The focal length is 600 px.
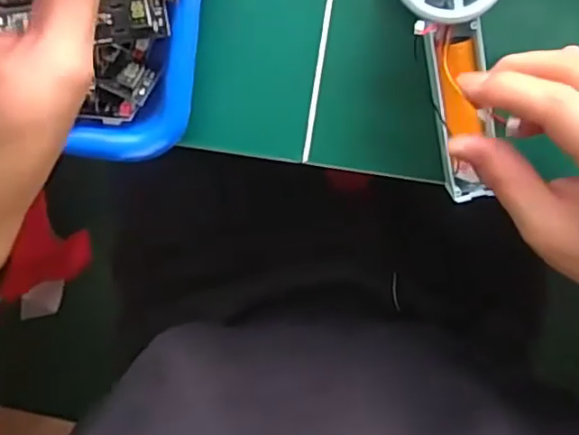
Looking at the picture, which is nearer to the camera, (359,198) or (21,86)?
(21,86)

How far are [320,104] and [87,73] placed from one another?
0.453ft

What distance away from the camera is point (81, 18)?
0.22m

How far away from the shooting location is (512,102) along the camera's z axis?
0.763ft

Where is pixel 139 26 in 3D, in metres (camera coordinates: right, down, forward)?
(-0.070, -0.092, 0.291)

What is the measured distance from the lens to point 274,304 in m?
0.49

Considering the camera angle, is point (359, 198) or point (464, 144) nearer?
point (464, 144)

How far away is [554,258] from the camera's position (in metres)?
0.26

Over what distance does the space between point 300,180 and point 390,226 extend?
0.09 meters

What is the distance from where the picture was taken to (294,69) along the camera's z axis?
1.072ft

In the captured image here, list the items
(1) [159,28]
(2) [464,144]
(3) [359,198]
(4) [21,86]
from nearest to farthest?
1. (4) [21,86]
2. (2) [464,144]
3. (1) [159,28]
4. (3) [359,198]

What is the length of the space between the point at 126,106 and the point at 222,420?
0.518ft

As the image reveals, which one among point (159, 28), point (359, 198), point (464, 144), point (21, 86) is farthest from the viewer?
point (359, 198)

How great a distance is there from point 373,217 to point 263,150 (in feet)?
0.61

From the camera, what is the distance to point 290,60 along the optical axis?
326mm

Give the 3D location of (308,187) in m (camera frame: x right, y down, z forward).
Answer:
(0.019, -0.028, 0.520)

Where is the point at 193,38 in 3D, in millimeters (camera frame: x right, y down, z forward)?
(-46, -89, 298)

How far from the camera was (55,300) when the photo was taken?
117.9 centimetres

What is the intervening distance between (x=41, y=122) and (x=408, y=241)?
334 millimetres

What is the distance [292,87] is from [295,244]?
21.7cm

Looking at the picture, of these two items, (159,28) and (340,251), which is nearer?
(159,28)

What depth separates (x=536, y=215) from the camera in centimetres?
25.3

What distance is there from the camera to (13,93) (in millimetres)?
198
